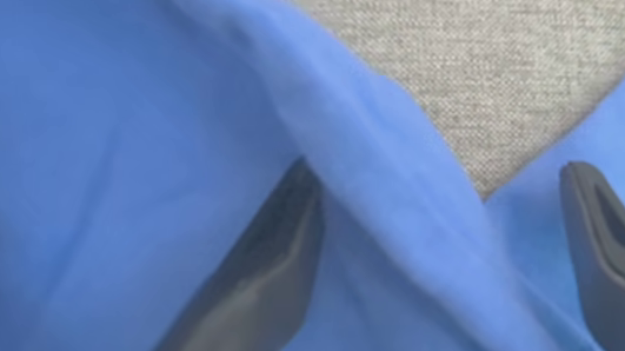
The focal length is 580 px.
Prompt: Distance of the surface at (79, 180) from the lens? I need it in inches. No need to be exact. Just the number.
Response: 4

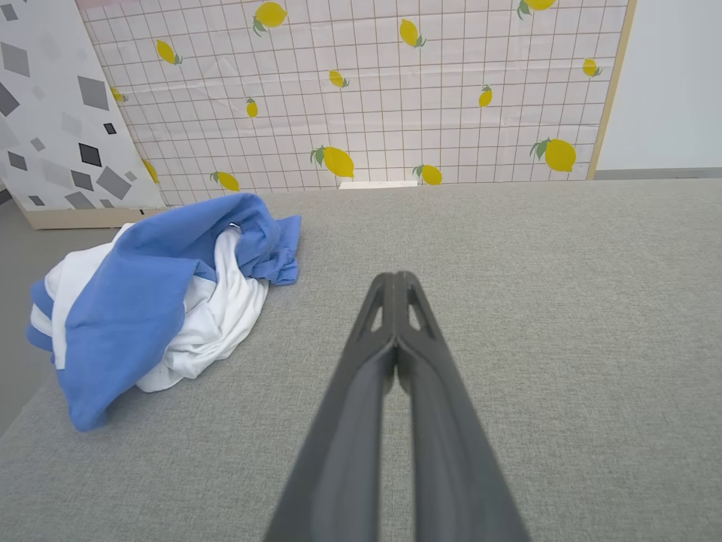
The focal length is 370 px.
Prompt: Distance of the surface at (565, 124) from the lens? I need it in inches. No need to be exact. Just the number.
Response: 34

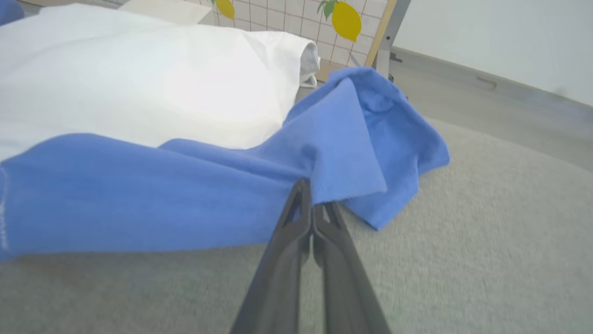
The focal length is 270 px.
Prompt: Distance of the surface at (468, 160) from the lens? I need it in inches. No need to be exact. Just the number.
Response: 10

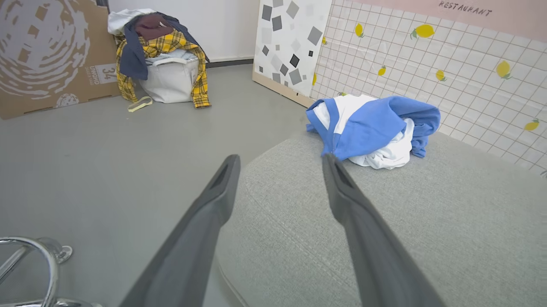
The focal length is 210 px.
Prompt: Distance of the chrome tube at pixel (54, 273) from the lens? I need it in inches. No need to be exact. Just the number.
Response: 13

